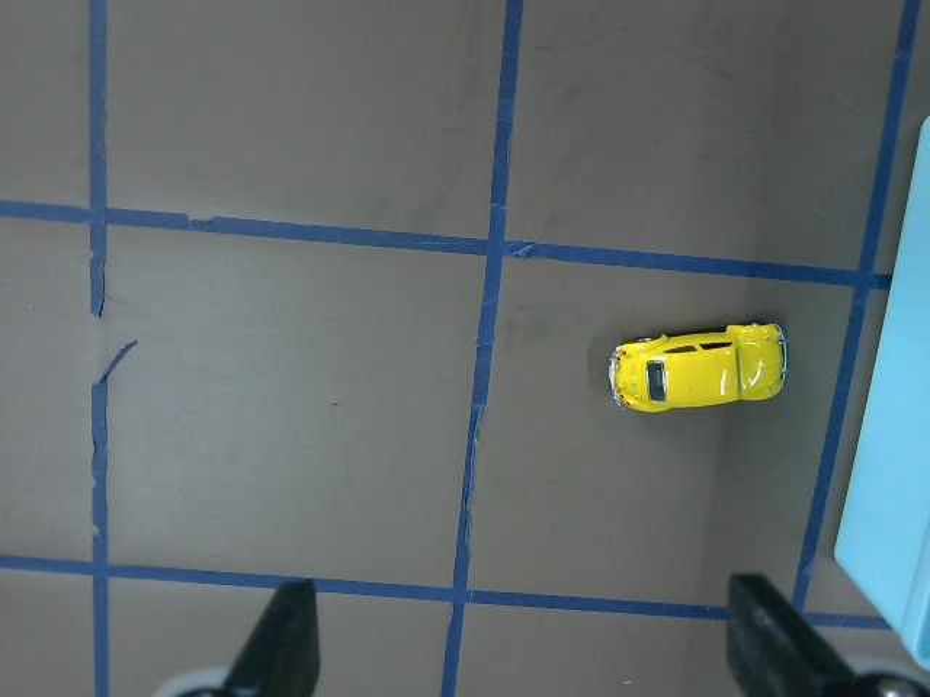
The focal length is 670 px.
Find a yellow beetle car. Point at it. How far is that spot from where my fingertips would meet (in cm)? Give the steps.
Where the fingertips would meet: pixel (519, 596), depth ≈ 16.0 cm
Yellow beetle car: pixel (737, 362), depth ≈ 41.2 cm
Ahead = object depth − fingertip depth = 41.2 − 16.0 = 25.2 cm
Right of the fingertips ≈ 15.1 cm
Down from the fingertips ≈ -4.9 cm
Total distance = √(ahead² + right² + down²) = √(25.2² + 15.1² + (-4.9)²) = 29.8 cm
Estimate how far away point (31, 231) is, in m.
0.414
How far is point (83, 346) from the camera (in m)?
0.428
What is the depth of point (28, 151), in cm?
40.5
